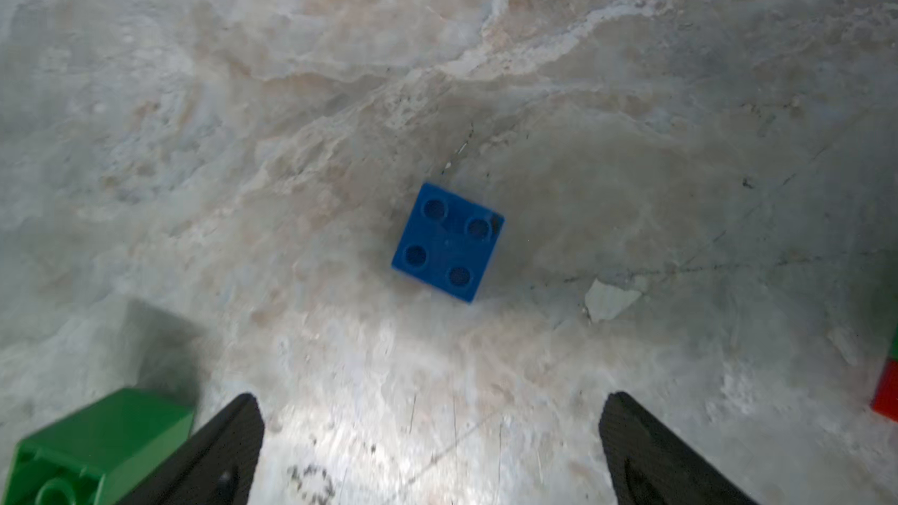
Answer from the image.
Compared with the small green lego brick at (80, 462), which side edge of the frame is the blue brick at (451, 233) closer to, right or left? Answer: Right
In a mirror-image copy of this photo, is the blue brick at (451, 233) to the left or right of the small green lego brick at (80, 462)? Answer: Left
Using screen coordinates where y increases downward, is the dy needed to move a cursor from the blue brick at (451, 233) to the small green lego brick at (80, 462) negative or positive? Answer: Positive
If a horizontal line swept down the image from its top edge, which would it touch first, the small green lego brick at (80, 462) or the blue brick at (451, 233)? Answer: The blue brick
